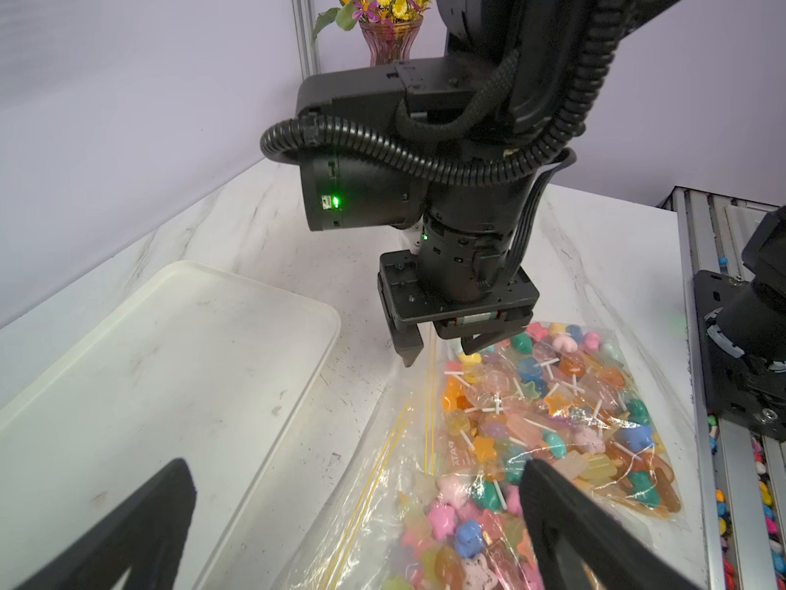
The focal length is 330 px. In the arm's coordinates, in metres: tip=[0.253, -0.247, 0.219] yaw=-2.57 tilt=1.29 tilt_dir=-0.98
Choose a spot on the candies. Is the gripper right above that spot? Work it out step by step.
Candies: pixel (561, 399)
Spot straight below the gripper: (377, 589)
Error right in the picture: about 0.180 m
Error up in the picture: about 0.129 m
Picture right, in the arm's axes = (cos(yaw), sin(yaw)) = (cos(-2.57), sin(-2.57)) = (-0.841, -0.541)
Picture up, in the arm's axes = (-sin(yaw), cos(yaw)) = (0.541, -0.841)
Move = error right * picture right + error up * picture up = 0.180 * (-0.841, -0.541) + 0.129 * (0.541, -0.841) = (-0.082, -0.206) m
Goal = tip + move = (0.253, -0.247) + (-0.082, -0.206) = (0.171, -0.453) m
Length of the move = sqrt((-0.082)^2 + (-0.206)^2) = 0.222 m
Lined up (within 0.02 m)? 0.222 >= 0.02, so no
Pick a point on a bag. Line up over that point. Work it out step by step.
Bag: pixel (387, 460)
Spot straight below the gripper: (377, 589)
Error right in the picture: about 0.011 m
Error up in the picture: about 0.080 m
Picture right, in the arm's axes = (cos(yaw), sin(yaw)) = (cos(-2.57), sin(-2.57)) = (-0.841, -0.541)
Picture up, in the arm's axes = (-sin(yaw), cos(yaw)) = (0.541, -0.841)
Move = error right * picture right + error up * picture up = 0.011 * (-0.841, -0.541) + 0.080 * (0.541, -0.841) = (0.034, -0.073) m
Goal = tip + move = (0.253, -0.247) + (0.034, -0.073) = (0.287, -0.320) m
Length of the move = sqrt(0.034^2 + (-0.073)^2) = 0.081 m
Lined up before the move (within 0.02 m)? 0.081 >= 0.02, so no
